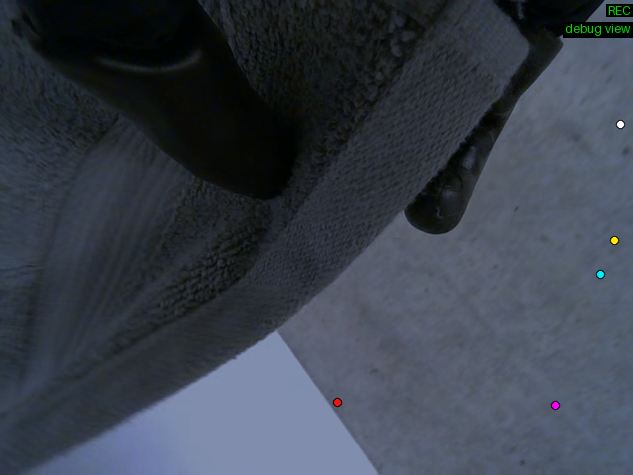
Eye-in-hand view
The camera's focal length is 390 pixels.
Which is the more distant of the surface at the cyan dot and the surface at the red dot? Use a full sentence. As for the surface at the cyan dot and the surface at the red dot, the farther away is the surface at the red dot.
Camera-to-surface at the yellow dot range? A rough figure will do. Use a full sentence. Looking through the camera, the surface at the yellow dot is about 53 cm away.
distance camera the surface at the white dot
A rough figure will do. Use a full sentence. The image puts the surface at the white dot at a depth of 52 cm.
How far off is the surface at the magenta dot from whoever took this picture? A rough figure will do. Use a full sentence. Along the camera's viewing axis, the surface at the magenta dot is 56 cm out.
